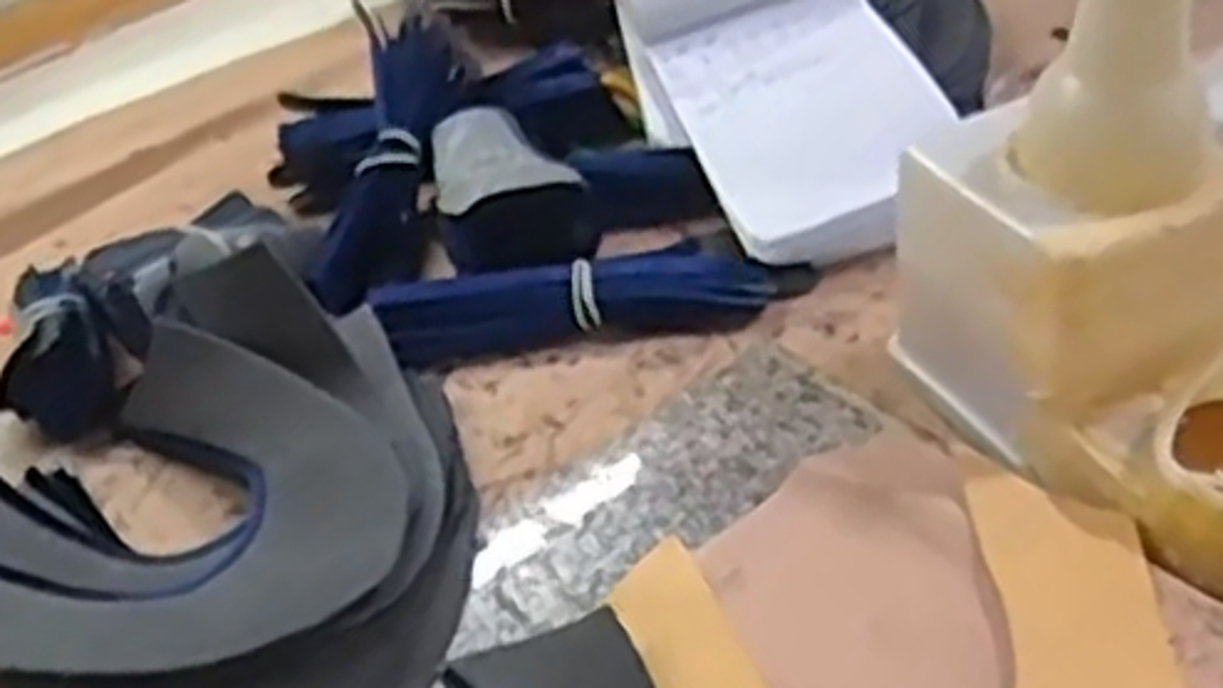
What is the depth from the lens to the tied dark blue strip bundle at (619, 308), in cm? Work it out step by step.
Opposite edges: (383, 331), (810, 268)
Real size across the view ≈ 21.9 cm
Size in the image = √((810 − 383)² + (331 − 268)²) = 432 px
Focal length ≈ 1450 px
Distance = focal length × real size ÷ size in the image = 1450 × 21.9 ÷ 432 = 73.5 cm
